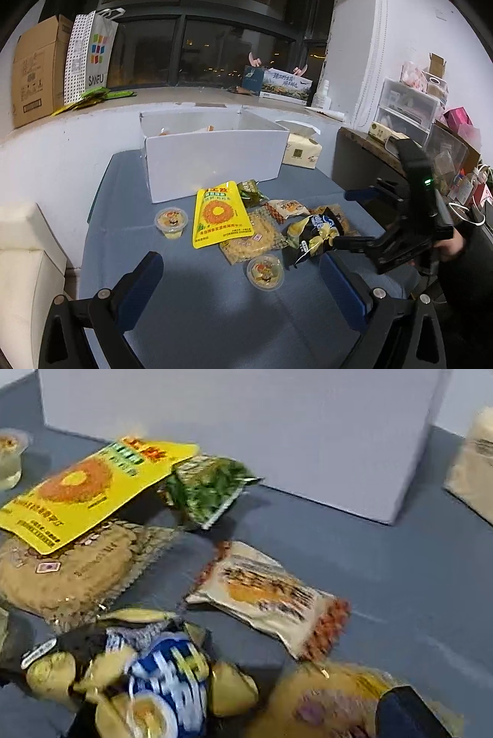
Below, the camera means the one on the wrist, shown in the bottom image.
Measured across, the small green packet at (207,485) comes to 48 mm.
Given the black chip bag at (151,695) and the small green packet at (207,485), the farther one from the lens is the small green packet.
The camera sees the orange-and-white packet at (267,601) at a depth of 223 mm.
